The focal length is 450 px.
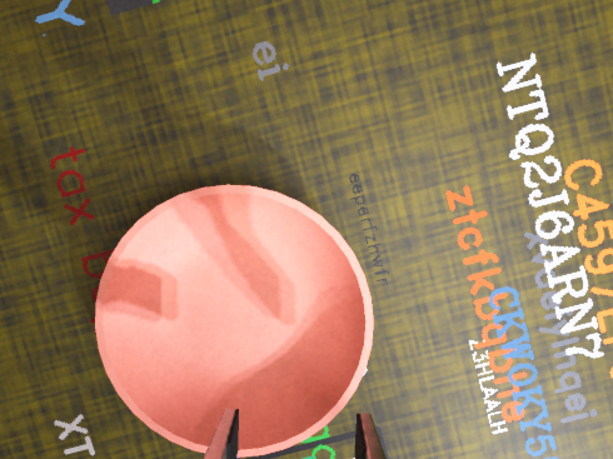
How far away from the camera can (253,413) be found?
18.6 cm

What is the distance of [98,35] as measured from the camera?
0.180m

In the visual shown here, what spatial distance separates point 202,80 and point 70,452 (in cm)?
17.3

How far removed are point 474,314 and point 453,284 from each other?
0.016 meters

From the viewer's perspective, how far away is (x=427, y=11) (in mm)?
175

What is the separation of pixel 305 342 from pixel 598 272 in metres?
0.127

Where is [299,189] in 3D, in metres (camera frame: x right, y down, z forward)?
(-0.003, -0.017, 0.186)

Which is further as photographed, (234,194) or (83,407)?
(83,407)

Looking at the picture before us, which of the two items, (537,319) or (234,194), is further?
(537,319)

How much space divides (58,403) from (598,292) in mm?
238

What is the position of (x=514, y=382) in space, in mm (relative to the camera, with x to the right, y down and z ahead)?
(90, 65, 195)

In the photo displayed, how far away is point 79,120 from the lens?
0.606ft

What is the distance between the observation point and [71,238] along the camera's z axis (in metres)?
0.191

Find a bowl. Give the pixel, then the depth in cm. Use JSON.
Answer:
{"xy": [234, 318], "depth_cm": 19.0}

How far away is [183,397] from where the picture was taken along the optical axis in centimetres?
18.6

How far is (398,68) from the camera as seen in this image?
17.9 centimetres

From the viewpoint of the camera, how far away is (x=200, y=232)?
0.595 ft
